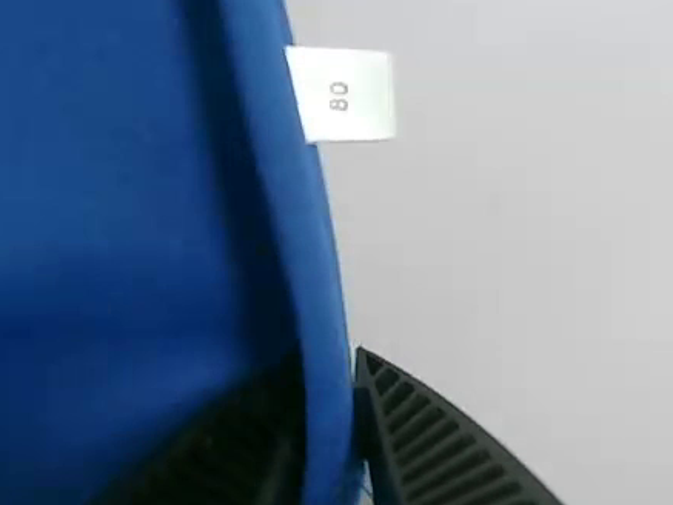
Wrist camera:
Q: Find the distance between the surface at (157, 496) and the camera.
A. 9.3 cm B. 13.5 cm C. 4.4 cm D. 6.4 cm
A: A. 9.3 cm
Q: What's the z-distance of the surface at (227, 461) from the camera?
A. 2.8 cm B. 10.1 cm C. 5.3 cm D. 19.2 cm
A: B. 10.1 cm
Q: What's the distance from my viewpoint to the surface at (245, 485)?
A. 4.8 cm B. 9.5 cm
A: B. 9.5 cm
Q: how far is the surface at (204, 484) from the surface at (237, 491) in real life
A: 0.5 cm.
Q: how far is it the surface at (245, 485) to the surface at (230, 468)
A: 0.4 cm.
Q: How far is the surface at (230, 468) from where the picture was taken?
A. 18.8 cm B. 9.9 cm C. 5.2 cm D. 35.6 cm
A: B. 9.9 cm
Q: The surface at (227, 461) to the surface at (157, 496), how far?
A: 1.1 cm.
